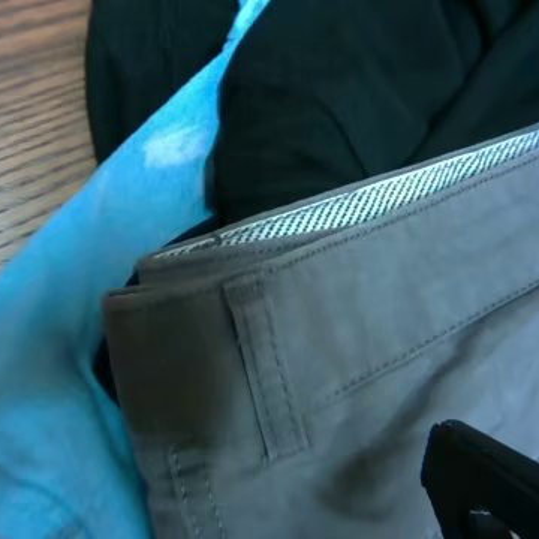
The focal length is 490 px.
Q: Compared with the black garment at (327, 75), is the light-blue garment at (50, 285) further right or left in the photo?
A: left
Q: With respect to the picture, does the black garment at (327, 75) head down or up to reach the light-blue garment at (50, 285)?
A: down
